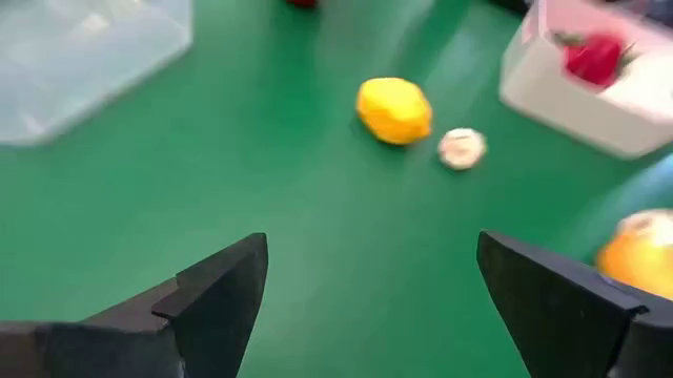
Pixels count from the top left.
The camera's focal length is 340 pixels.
Please work out how wide the yellow lemon at 393,105 is. (in centimetres)

6 cm

